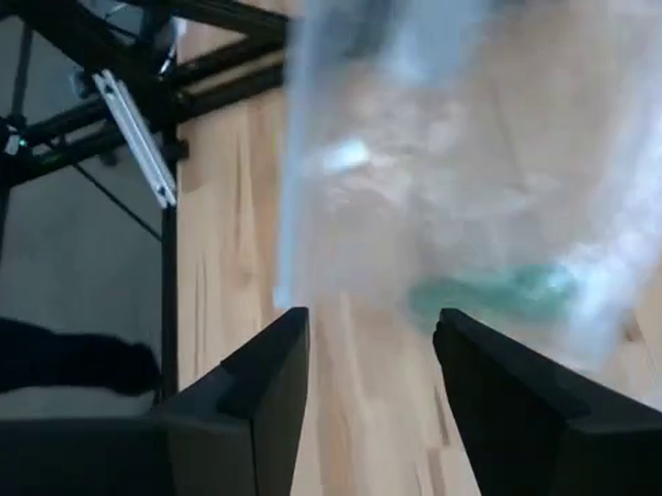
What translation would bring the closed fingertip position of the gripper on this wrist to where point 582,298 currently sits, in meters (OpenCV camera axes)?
(0.185, 0.020, 0.236)

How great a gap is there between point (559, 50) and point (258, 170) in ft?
1.04

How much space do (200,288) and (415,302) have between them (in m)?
0.22

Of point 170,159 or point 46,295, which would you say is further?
point 46,295

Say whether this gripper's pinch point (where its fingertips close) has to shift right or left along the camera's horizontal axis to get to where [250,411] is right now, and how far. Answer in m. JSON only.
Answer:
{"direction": "left", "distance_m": 0.022}

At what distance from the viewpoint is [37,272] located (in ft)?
5.28

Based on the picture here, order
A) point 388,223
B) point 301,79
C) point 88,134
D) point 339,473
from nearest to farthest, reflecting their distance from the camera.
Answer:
1. point 339,473
2. point 388,223
3. point 301,79
4. point 88,134

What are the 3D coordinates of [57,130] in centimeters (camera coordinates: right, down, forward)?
(-36.6, -15.8, 59.6)

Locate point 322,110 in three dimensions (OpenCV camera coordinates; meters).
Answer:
(-0.010, -0.148, 0.482)

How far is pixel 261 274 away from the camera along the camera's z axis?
0.45 metres

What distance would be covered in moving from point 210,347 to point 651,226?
1.309ft

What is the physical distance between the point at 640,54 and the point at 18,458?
0.49 meters

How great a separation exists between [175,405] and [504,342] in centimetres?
5.9

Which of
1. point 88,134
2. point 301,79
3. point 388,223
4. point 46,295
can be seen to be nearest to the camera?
point 388,223

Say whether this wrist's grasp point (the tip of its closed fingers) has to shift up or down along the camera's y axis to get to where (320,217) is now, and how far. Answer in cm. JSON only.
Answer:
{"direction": "up", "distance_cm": 5.0}

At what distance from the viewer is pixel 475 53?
44.1cm

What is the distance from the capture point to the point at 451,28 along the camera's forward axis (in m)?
0.46

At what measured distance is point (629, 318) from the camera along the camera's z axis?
0.33 metres

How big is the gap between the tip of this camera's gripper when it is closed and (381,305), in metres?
0.29

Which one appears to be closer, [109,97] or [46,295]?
[109,97]

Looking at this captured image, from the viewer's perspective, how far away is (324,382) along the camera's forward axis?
394 millimetres

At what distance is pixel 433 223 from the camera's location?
0.40m

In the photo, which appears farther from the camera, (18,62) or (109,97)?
(18,62)

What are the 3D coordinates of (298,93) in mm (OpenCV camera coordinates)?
(-36, -173, 498)

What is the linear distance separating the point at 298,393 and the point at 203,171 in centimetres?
46.0

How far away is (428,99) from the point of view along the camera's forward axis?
1.452 feet

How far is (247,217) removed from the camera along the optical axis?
1.555 ft
